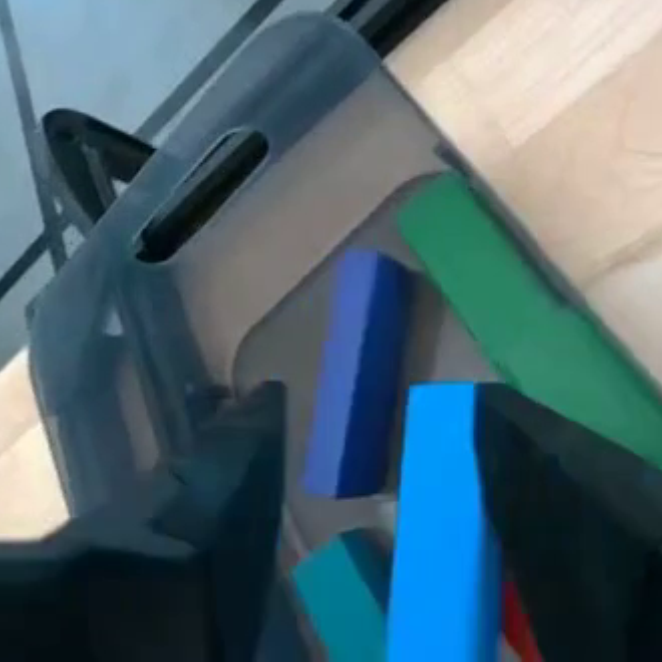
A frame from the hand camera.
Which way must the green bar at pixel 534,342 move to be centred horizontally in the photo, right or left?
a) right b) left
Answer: b)
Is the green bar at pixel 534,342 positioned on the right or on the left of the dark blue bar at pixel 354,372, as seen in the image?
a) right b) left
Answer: a)
